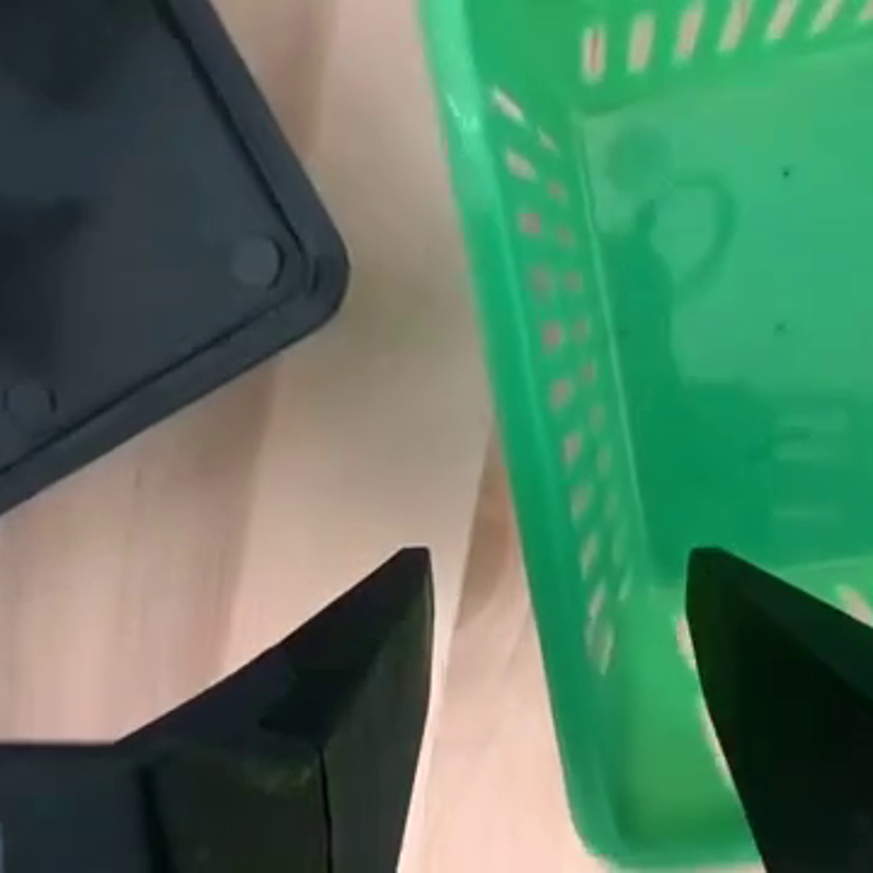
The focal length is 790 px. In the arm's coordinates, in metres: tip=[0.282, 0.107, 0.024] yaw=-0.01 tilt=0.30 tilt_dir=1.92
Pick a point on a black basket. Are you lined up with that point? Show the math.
Black basket: at (35, 246)
Where the gripper would land: (572, 576)
Gap right in the picture: about -0.101 m
Gap up in the picture: about 0.051 m
Picture right, in the arm's axes = (cos(yaw), sin(yaw)) = (cos(-0.01), sin(-0.01)) = (1.000, -0.010)
Picture up, in the arm's axes = (-sin(yaw), cos(yaw)) = (0.010, 1.000)
Move = gap right * picture right + gap up * picture up = -0.101 * (1.000, -0.010) + 0.051 * (0.010, 1.000) = (-0.100, 0.052) m
Target = tip + move = (0.282, 0.107) + (-0.100, 0.052) = (0.182, 0.159) m
Length of the move = sqrt((-0.100)^2 + 0.052^2) = 0.113 m
Lined up (within 0.02 m)? 0.113 >= 0.02, so no
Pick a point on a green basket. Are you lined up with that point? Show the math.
Green basket: at (871, 229)
Where the gripper would land: (572, 576)
Gap right in the picture: about 0.050 m
Gap up in the picture: about 0.053 m
Picture right, in the arm's axes = (cos(yaw), sin(yaw)) = (cos(-0.01), sin(-0.01)) = (1.000, -0.010)
Picture up, in the arm's axes = (-sin(yaw), cos(yaw)) = (0.010, 1.000)
Move = gap right * picture right + gap up * picture up = 0.050 * (1.000, -0.010) + 0.053 * (0.010, 1.000) = (0.051, 0.052) m
Target = tip + move = (0.282, 0.107) + (0.051, 0.052) = (0.333, 0.159) m
Length of the move = sqrt(0.051^2 + 0.052^2) = 0.073 m
Lined up (within 0.02 m)? 0.073 >= 0.02, so no
